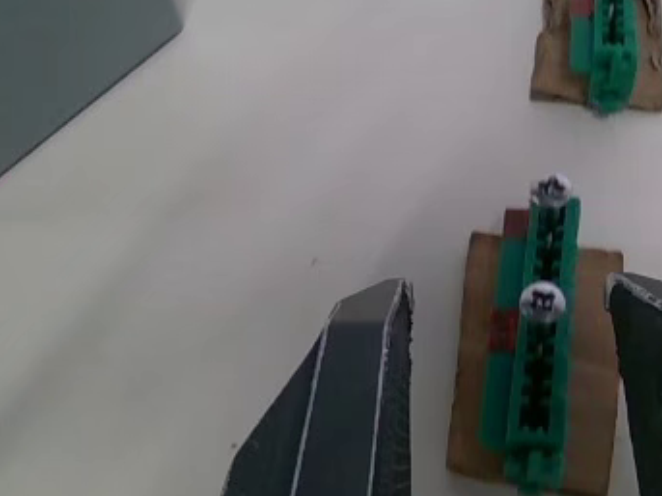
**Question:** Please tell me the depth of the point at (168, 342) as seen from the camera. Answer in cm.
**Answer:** 12.6 centimeters

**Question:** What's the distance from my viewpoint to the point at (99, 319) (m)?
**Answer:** 0.130 meters

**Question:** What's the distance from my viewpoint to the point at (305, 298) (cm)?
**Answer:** 12.8 centimeters

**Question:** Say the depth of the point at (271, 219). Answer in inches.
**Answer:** 5.4 inches

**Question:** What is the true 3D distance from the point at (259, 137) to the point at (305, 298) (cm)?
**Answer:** 3.6 centimeters

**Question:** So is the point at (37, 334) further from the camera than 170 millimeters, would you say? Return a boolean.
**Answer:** false

